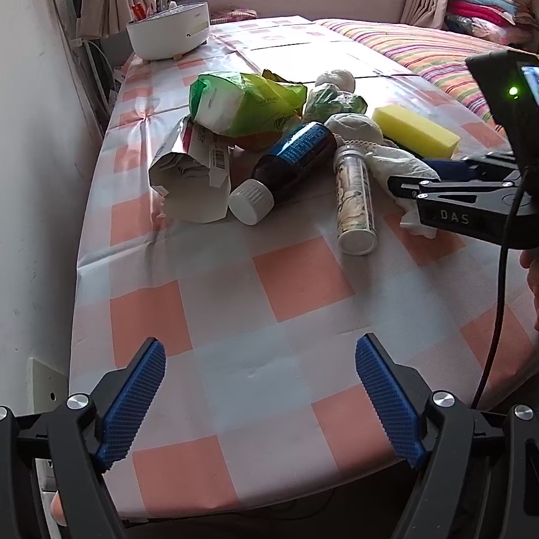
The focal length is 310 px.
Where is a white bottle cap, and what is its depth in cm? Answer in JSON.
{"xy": [250, 201], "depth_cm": 21.5}
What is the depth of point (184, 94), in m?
0.421
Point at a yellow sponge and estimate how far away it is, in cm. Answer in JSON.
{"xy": [405, 127], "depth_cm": 26.3}
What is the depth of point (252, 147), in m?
0.292
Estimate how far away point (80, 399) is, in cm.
7.0
